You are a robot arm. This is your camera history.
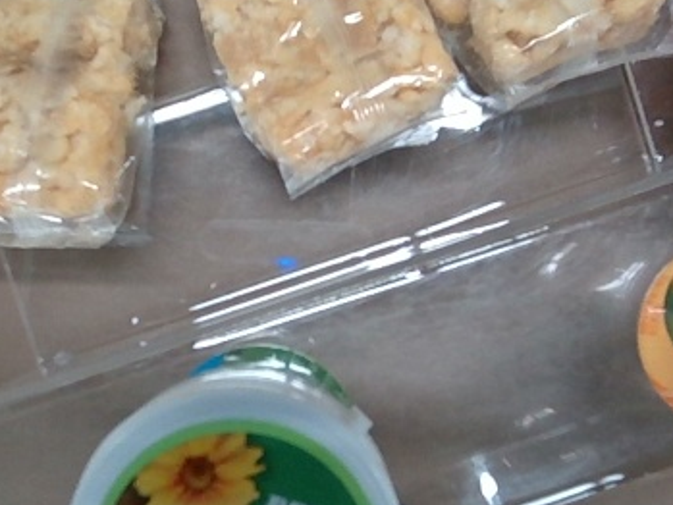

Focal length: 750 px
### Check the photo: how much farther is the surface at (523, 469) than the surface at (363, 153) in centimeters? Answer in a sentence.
My estimate is 3.8 centimeters.

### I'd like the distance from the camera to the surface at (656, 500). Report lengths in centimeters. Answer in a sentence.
I'd say 28.9 centimeters.

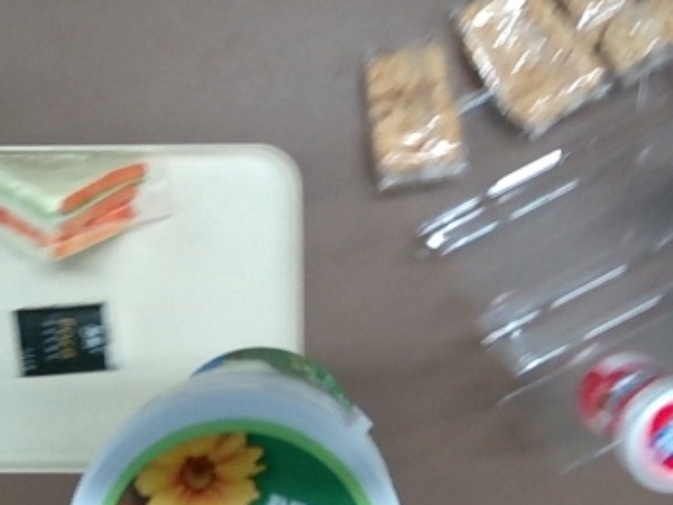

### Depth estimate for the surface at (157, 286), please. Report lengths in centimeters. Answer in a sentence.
I'd say 59.6 centimeters.

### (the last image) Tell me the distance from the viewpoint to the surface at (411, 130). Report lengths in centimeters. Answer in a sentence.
It's 54.6 centimeters away.

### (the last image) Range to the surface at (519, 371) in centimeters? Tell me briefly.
Estimated at 62.1 centimeters.

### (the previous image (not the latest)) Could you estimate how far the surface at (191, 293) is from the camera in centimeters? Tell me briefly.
Approximately 28.6 centimeters.

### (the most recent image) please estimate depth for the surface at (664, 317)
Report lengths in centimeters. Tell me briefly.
Around 62.3 centimeters.

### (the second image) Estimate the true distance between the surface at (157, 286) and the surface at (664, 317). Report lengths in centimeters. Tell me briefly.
41.8 centimeters or so.

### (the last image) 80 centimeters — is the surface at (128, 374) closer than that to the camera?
Yep.

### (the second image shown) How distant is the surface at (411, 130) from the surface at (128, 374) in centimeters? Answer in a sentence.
My estimate is 30.0 centimeters.

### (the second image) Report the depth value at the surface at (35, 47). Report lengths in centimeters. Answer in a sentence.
The camera is 57.5 centimeters from the surface at (35, 47).

